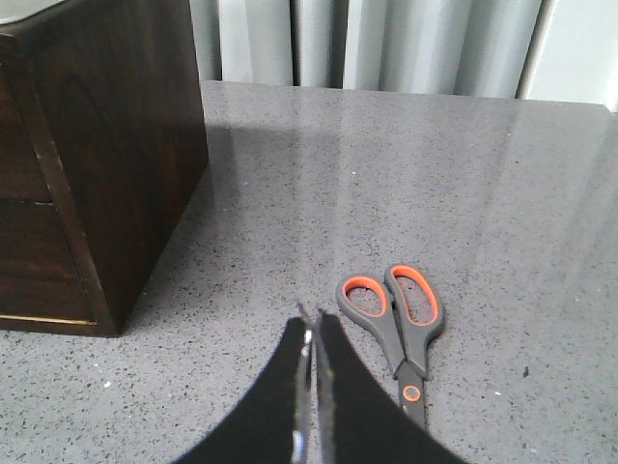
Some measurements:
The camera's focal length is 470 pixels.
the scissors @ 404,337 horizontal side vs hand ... right
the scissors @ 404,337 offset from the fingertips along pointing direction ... 181 millimetres
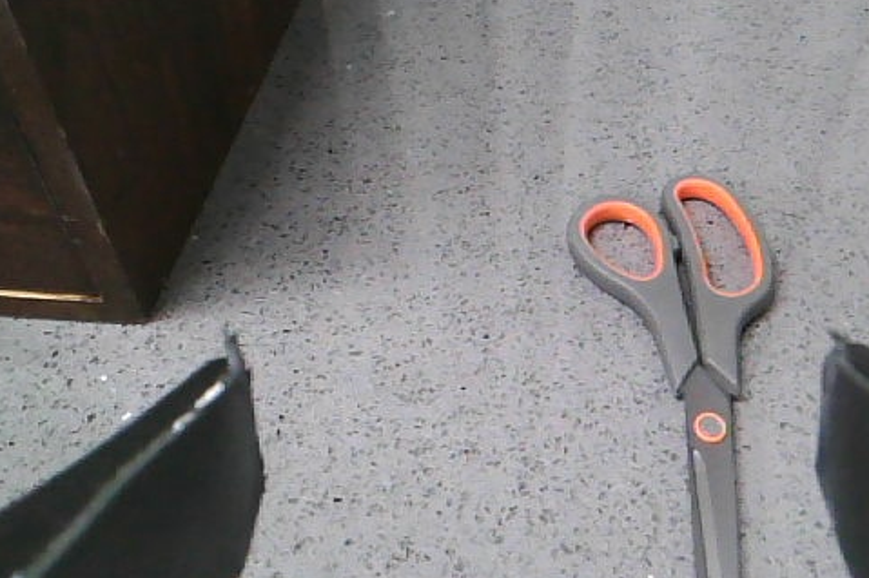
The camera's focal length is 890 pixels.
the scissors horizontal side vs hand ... right
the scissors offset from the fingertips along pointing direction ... 184 millimetres
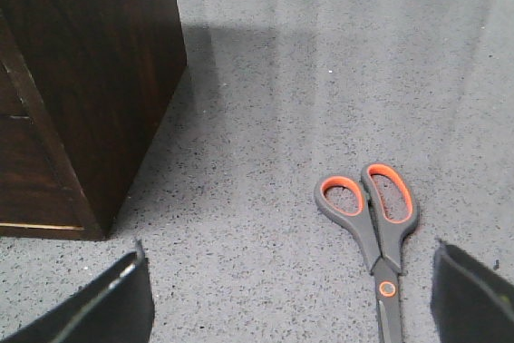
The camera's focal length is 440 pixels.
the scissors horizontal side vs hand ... right
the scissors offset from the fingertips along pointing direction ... 184 millimetres
